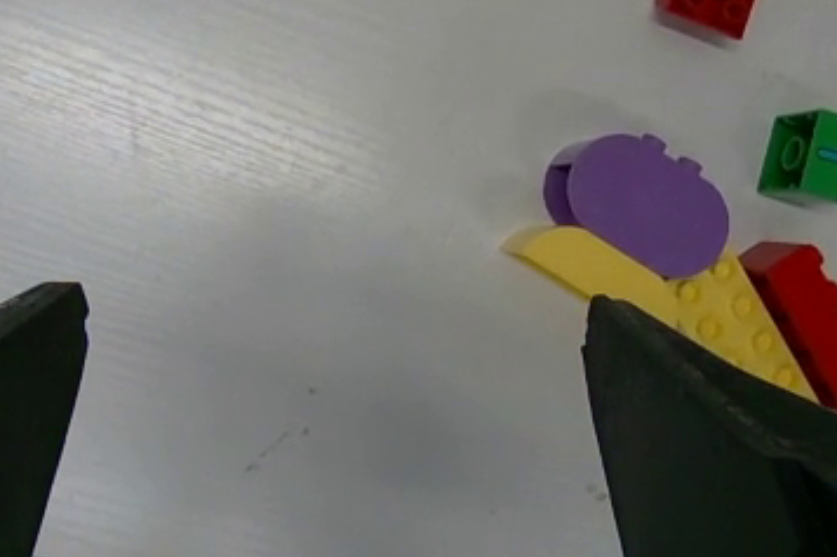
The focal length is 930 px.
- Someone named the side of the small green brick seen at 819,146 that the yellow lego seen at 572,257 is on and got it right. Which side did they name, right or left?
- left
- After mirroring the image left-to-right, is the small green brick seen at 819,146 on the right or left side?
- left
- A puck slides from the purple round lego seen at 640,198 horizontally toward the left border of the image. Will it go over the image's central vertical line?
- yes
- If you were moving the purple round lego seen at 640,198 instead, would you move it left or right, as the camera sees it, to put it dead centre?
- left
